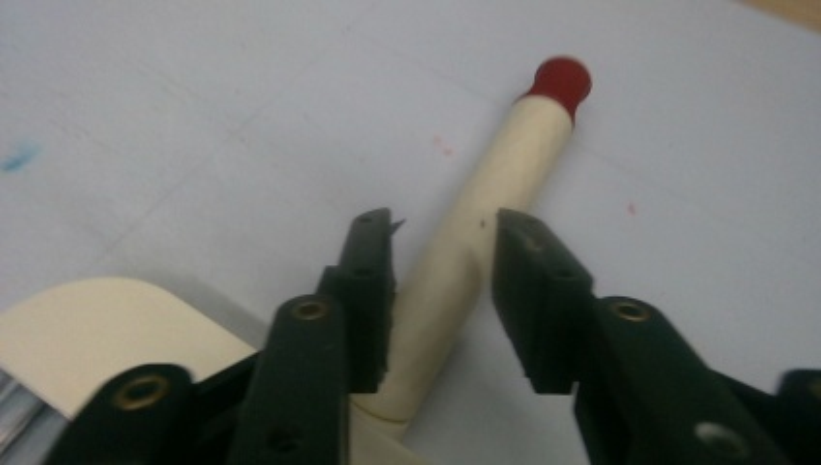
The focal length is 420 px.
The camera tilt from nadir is 28 deg.
